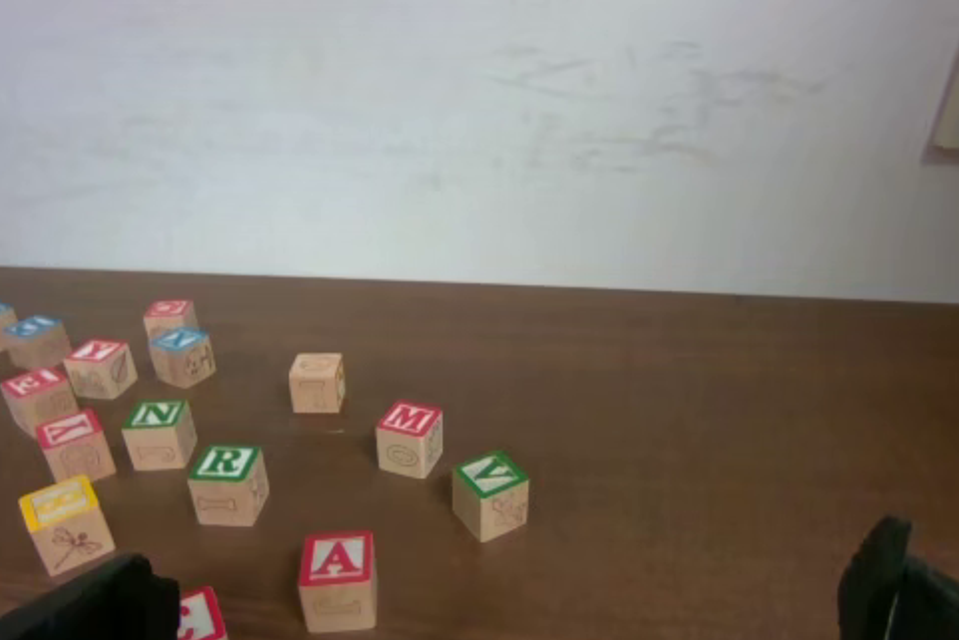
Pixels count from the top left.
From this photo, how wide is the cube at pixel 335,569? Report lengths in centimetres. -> Around 3.2 centimetres, I'd say.
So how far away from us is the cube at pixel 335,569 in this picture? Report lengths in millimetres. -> It's 278 millimetres away.
